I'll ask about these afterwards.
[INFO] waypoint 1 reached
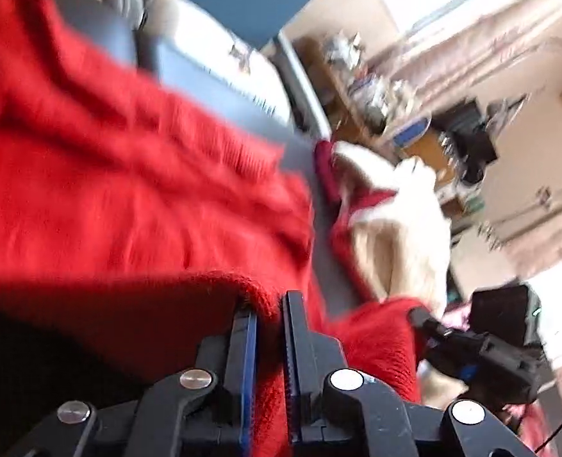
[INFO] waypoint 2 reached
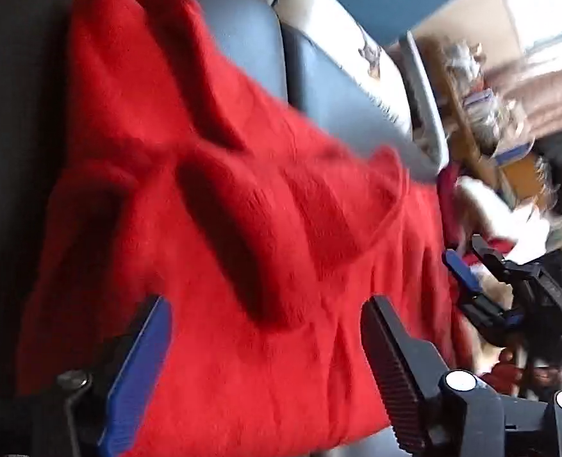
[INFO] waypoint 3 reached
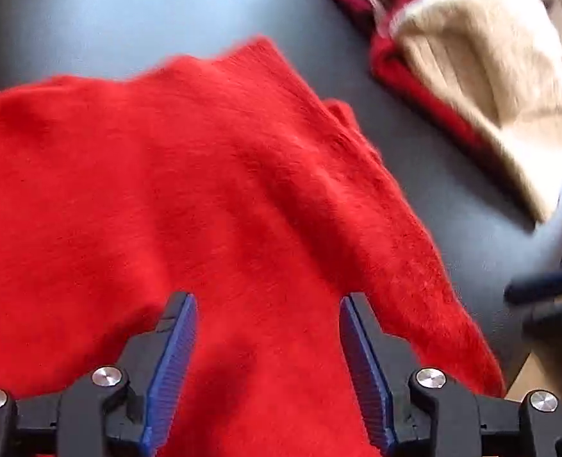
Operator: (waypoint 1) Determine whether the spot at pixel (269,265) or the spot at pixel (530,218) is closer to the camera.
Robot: the spot at pixel (269,265)
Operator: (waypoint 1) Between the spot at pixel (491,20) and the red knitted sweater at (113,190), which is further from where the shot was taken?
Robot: the spot at pixel (491,20)
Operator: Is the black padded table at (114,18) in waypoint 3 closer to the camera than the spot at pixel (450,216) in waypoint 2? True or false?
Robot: true
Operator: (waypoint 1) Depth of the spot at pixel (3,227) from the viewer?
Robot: 206 mm
